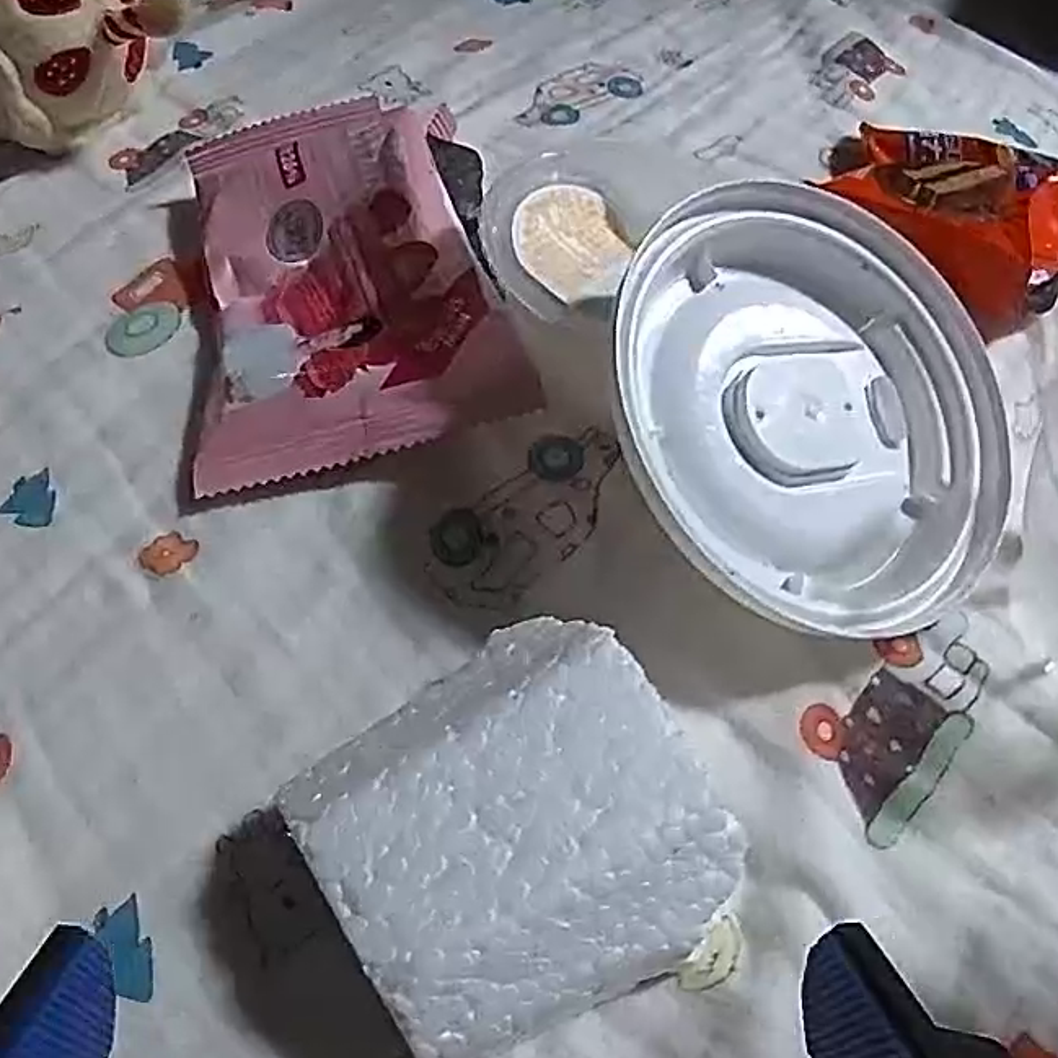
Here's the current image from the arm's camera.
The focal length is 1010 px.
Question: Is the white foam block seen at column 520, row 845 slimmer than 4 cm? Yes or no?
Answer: No.

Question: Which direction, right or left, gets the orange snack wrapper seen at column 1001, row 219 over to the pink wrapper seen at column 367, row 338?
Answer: Left.

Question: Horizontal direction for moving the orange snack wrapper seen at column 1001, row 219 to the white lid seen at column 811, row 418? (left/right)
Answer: Left.

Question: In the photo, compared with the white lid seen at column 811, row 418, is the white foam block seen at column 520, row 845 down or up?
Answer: Down.

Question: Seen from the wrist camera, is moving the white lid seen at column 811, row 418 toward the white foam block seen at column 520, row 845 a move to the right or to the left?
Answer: Left.

